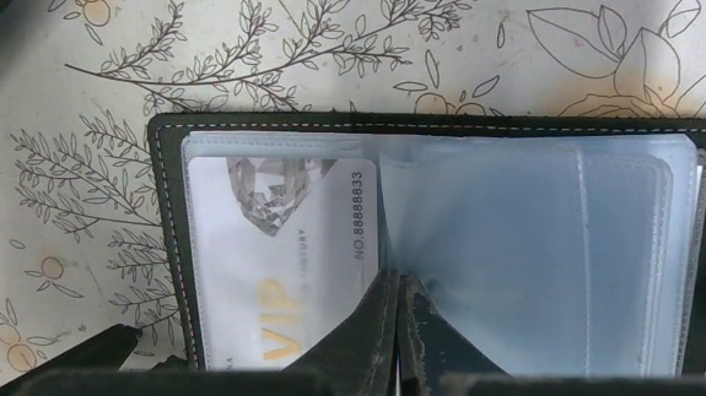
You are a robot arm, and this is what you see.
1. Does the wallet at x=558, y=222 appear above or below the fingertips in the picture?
In the picture, the wallet at x=558, y=222 is above the fingertips.
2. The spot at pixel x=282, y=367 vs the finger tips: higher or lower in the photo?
The spot at pixel x=282, y=367 is lower in the photo.
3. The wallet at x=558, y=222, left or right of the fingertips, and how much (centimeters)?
Centering the tool tip on the wallet calls for a sideways translation of 4.2cm to the right.
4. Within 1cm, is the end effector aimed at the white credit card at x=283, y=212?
No.
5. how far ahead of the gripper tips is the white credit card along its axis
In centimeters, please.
Looking down the gripper's axis, the fingertips are behind the white credit card by 1.7cm.
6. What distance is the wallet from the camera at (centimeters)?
The wallet has a depth from the camera of 14.0cm.
